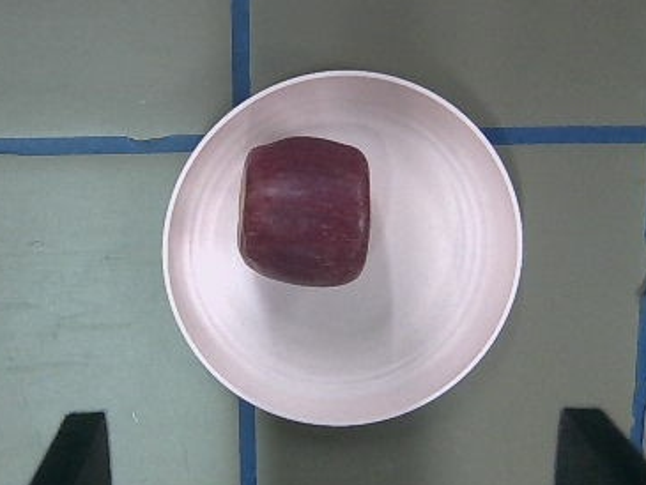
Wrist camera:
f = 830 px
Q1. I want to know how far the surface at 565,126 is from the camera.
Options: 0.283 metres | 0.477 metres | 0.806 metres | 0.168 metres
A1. 0.477 metres

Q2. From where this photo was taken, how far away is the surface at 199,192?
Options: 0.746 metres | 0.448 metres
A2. 0.448 metres

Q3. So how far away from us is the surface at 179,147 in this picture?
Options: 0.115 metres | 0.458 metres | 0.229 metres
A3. 0.458 metres

